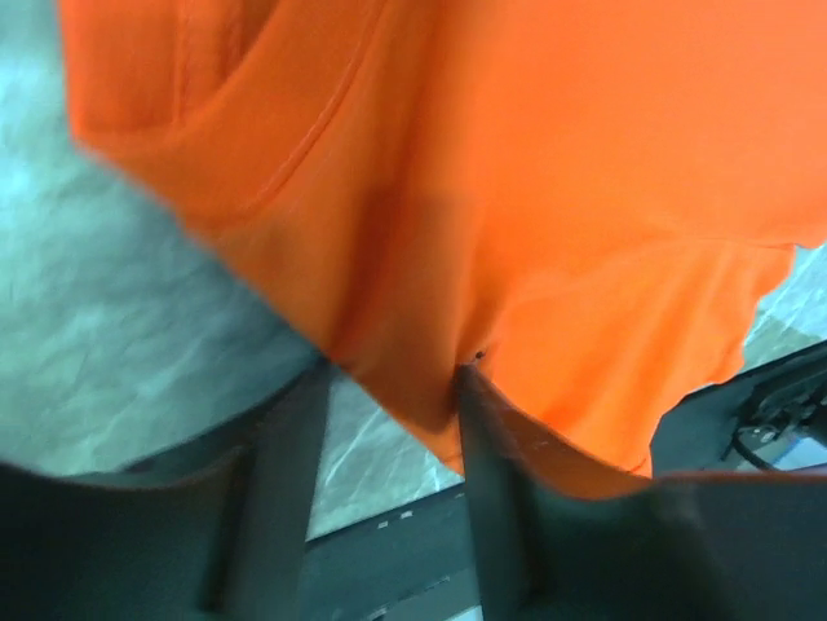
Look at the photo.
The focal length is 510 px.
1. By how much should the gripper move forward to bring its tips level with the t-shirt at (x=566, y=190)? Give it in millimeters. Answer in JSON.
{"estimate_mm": 43}
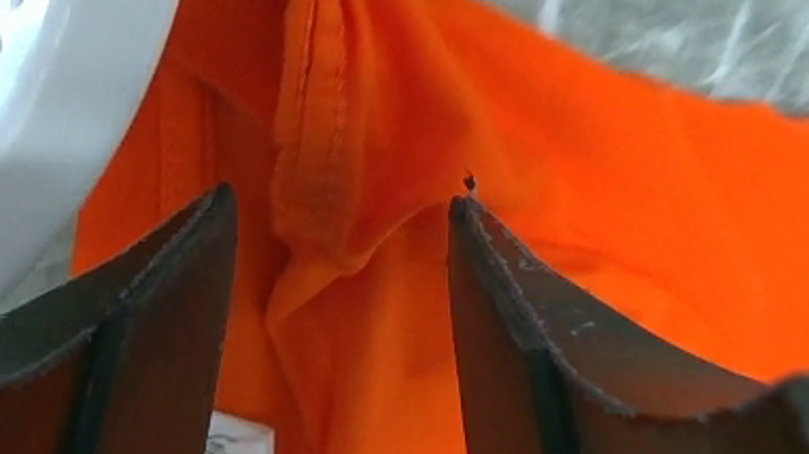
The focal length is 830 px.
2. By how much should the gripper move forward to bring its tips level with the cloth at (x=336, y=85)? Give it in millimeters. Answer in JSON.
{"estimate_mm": 25}
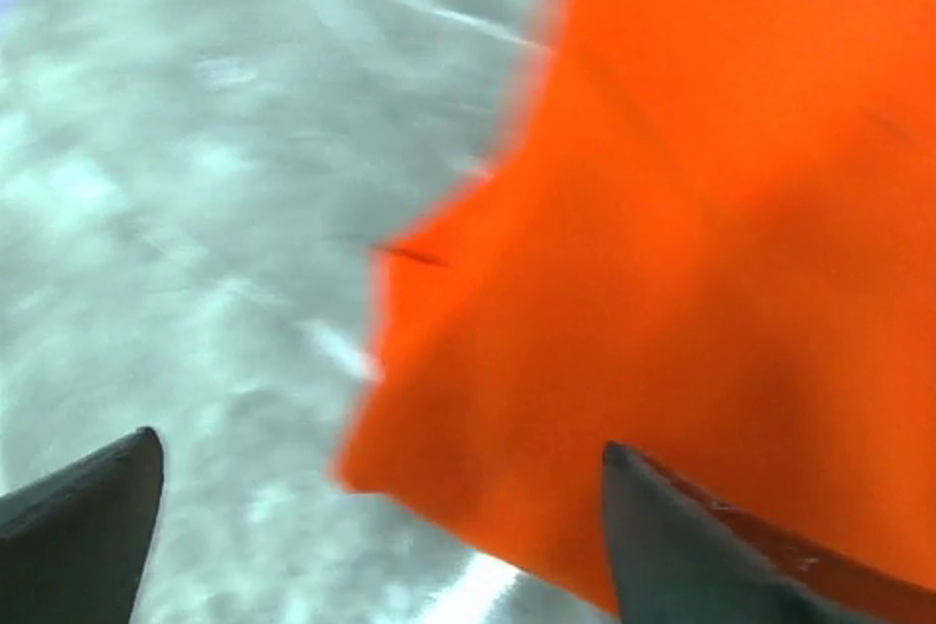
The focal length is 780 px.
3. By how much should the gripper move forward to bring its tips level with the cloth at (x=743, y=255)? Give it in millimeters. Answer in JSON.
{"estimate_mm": 48}
